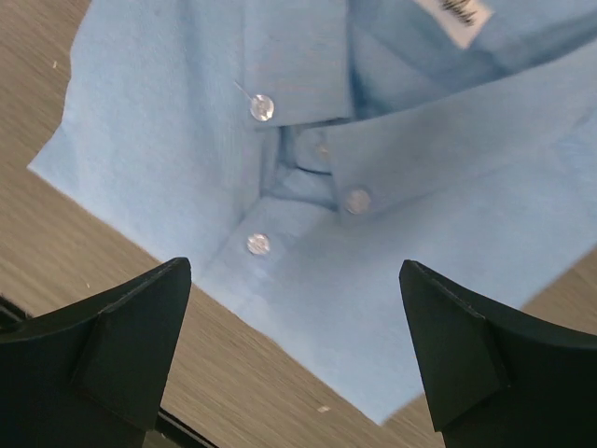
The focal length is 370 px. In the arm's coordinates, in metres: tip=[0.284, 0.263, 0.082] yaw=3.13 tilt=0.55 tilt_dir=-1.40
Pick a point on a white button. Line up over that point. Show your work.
White button: pixel (256, 249)
Where the gripper would land: (303, 232)
Gap right in the picture: about -0.025 m
Gap up in the picture: about -0.010 m
Picture right, in the arm's axes = (cos(yaw), sin(yaw)) = (cos(3.13), sin(3.13)) = (-1.000, 0.012)
Picture up, in the arm's axes = (-sin(yaw), cos(yaw)) = (-0.012, -1.000)
Move = gap right * picture right + gap up * picture up = -0.025 * (-1.000, 0.012) + (-0.010) * (-0.012, -1.000) = (0.025, 0.010) m
New position = tip + move = (0.284, 0.263) + (0.025, 0.010) = (0.309, 0.273) m
Length of the move = sqrt(0.025^2 + 0.010^2) = 0.027 m
Lined up before the move (within 0.02 m)? 0.027 >= 0.02, so no
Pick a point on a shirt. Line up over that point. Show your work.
Shirt: pixel (417, 125)
Where the gripper would land: (303, 232)
Gap right in the picture: about 0.050 m
Gap up in the picture: about 0.055 m
Picture right, in the arm's axes = (cos(yaw), sin(yaw)) = (cos(3.13), sin(3.13)) = (-1.000, 0.012)
Picture up, in the arm's axes = (-sin(yaw), cos(yaw)) = (-0.012, -1.000)
Move = gap right * picture right + gap up * picture up = 0.050 * (-1.000, 0.012) + 0.055 * (-0.012, -1.000) = (-0.051, -0.054) m
New position = tip + move = (0.284, 0.263) + (-0.051, -0.054) = (0.233, 0.209) m
Length of the move = sqrt((-0.051)^2 + (-0.054)^2) = 0.074 m
Lined up before the move (within 0.02 m)? 0.074 >= 0.02, so no
